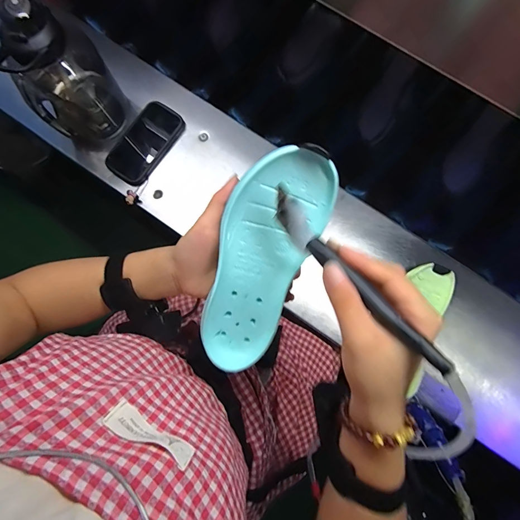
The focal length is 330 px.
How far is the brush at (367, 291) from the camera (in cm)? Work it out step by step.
Edge pixels: (277, 200), (444, 375)
True size parallel to the image plane ≈ 16.7 cm
Size in pixels = √((444 - 277)² + (375 - 200)²) = 242 px
Depth = focal length × true size / size in pixels = 330 × 16.7 / 242 = 22.8 cm
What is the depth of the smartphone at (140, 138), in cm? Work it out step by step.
Edge pixels: (172, 109), (119, 178)
True size parallel to the image plane ≈ 16.2 cm
Size in pixels = √((172 - 119)² + (178 - 109)²) = 87 px
Depth = focal length × true size / size in pixels = 330 × 16.2 / 87 = 61.4 cm
